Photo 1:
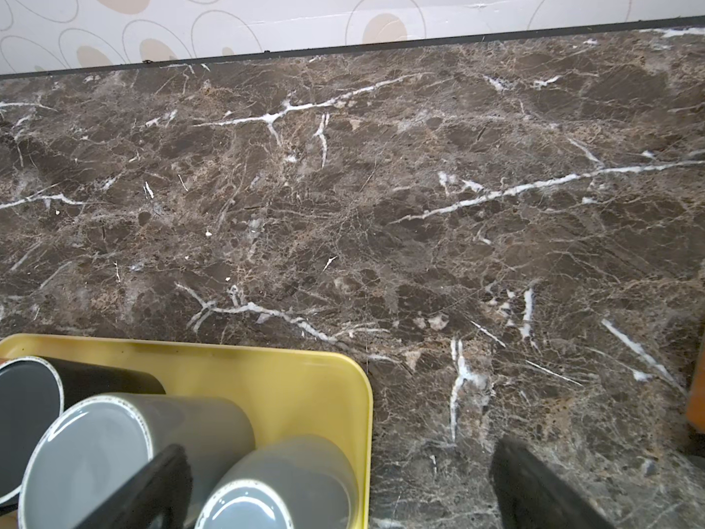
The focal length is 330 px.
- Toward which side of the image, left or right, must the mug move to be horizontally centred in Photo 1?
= right
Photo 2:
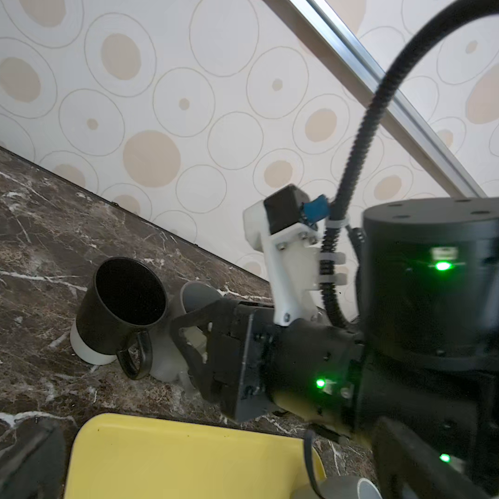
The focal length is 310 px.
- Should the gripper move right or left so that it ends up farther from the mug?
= right
